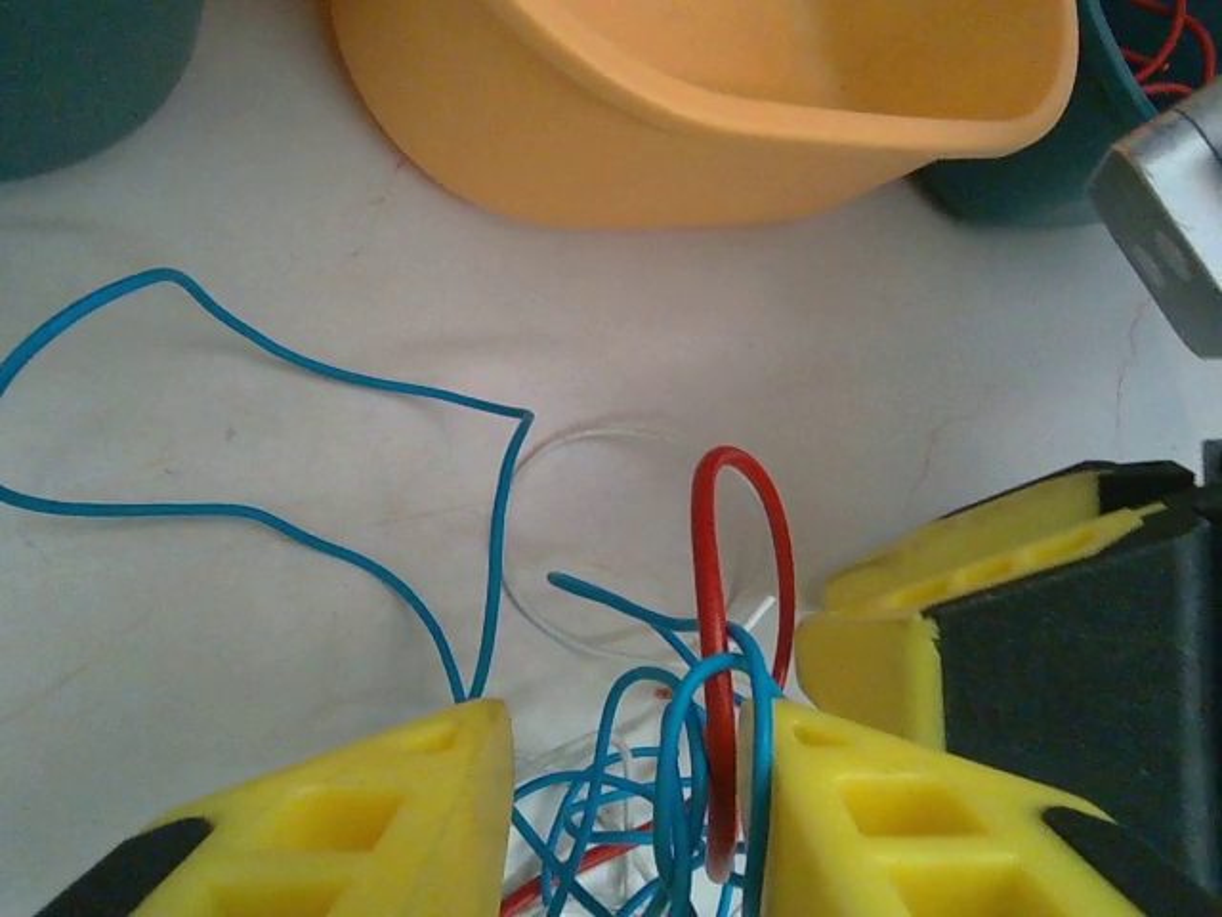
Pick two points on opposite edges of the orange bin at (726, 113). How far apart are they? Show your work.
Real size ≈ 14.2 cm
Opposite edges: (371, 113), (1062, 113)
Apparent size = 1062 - 371 = 691 px
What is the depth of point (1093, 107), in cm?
18.4
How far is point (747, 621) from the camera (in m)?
0.176
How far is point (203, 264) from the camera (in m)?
0.129
